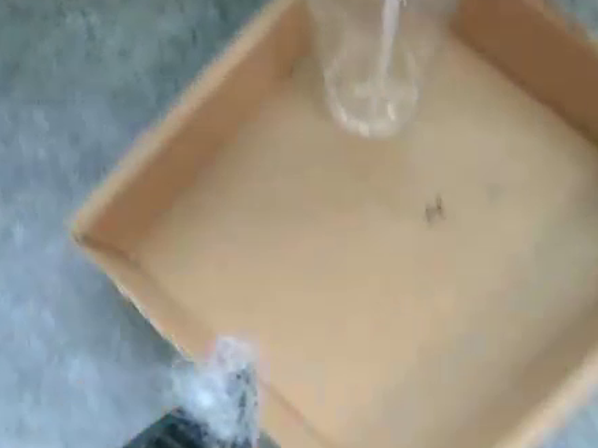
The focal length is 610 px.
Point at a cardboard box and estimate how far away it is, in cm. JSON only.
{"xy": [434, 286], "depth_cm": 21.8}
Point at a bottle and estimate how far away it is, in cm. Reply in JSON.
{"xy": [380, 19], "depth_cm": 15.1}
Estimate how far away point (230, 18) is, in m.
0.23
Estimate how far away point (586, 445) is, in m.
0.21
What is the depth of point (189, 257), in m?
0.23
